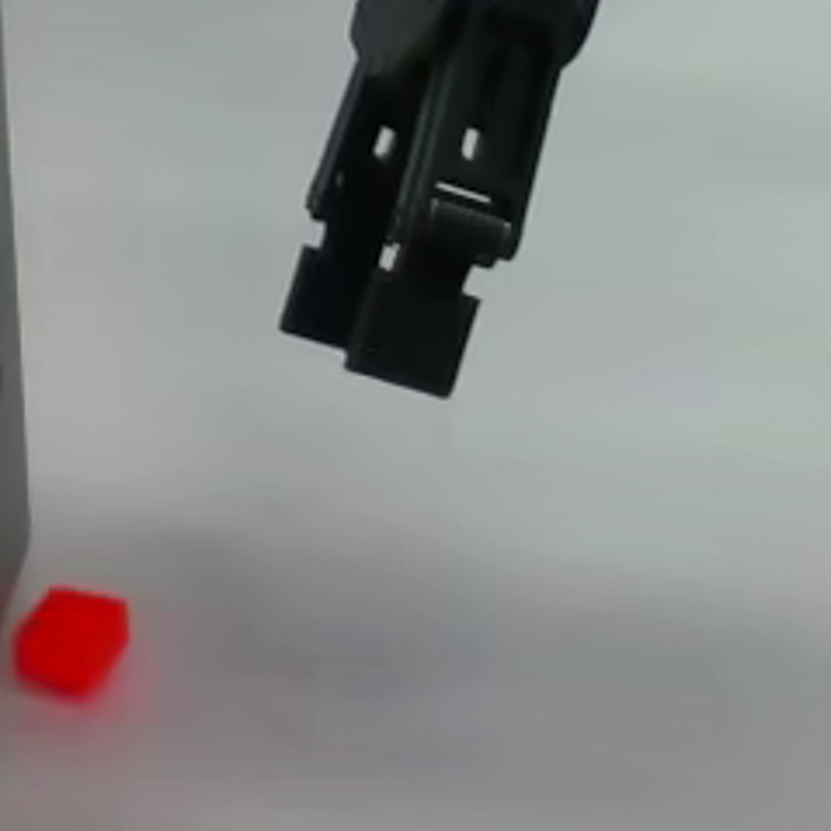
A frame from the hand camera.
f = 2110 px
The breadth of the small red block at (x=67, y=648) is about 18mm.
